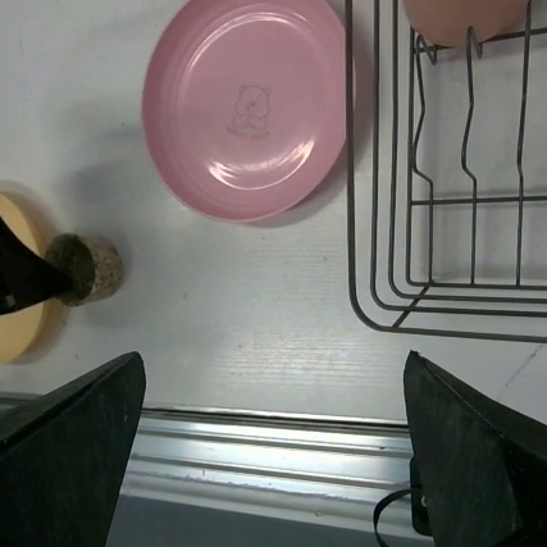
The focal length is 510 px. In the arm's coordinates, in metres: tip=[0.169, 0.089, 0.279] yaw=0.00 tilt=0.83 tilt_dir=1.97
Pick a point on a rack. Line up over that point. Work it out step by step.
Rack: pixel (488, 291)
Going straight down, the gripper lands at: (422, 287)
Offset right in the picture ≈ 0.049 m
Offset up in the picture ≈ -0.002 m
Picture right, in the arm's axes = (cos(yaw), sin(yaw)) = (cos(0.00), sin(0.00)) = (1.000, 0.000)
Picture up, in the arm's axes = (-sin(yaw), cos(yaw)) = (0.000, 1.000)
Move = offset right × picture right + offset up × picture up = 0.049 × (1.000, 0.000) + (-0.002) × (0.000, 1.000) = (0.049, -0.002) m
Target = tip + move = (0.169, 0.089) + (0.049, -0.002) = (0.218, 0.087) m
Length of the move = √(0.049² + (-0.002)²) = 0.049 m
Already lined up (within 0.02 m)? 0.049 ≥ 0.02, so no
